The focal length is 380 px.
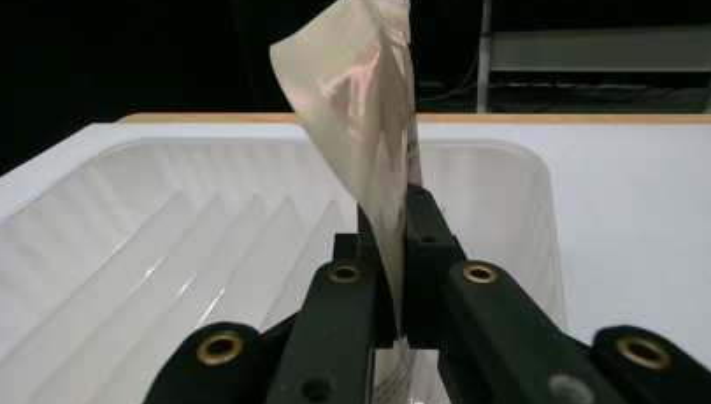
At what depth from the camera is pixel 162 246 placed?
0.675ft

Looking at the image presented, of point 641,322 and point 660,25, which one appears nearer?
point 641,322

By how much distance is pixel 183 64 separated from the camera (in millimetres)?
1293

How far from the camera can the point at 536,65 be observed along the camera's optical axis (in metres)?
1.526

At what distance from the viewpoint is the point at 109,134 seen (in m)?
0.479

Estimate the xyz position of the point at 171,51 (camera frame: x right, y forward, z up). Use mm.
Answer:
(-607, 1250, 494)

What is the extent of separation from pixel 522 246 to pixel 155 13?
1377 millimetres

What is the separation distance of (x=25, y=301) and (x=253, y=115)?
1.160ft

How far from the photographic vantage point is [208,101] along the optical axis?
1397 millimetres

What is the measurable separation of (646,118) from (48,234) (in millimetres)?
442

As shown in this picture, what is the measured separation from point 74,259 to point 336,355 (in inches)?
7.98

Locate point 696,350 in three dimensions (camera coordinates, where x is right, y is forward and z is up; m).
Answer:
(0.153, 0.170, -0.067)

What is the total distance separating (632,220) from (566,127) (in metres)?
0.124

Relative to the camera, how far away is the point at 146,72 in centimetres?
121.2

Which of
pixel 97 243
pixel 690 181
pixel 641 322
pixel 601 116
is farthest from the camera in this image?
pixel 601 116

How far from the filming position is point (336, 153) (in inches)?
3.15

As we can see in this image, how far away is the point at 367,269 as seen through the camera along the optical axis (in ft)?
0.247

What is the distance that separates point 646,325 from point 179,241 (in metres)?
0.233

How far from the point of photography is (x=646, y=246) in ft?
0.718

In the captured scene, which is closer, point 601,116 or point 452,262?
point 452,262

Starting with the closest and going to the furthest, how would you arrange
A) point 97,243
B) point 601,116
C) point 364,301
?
1. point 364,301
2. point 97,243
3. point 601,116

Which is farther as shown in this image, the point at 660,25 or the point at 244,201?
the point at 660,25

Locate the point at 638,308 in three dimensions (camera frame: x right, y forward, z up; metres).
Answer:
(0.143, 0.190, -0.054)
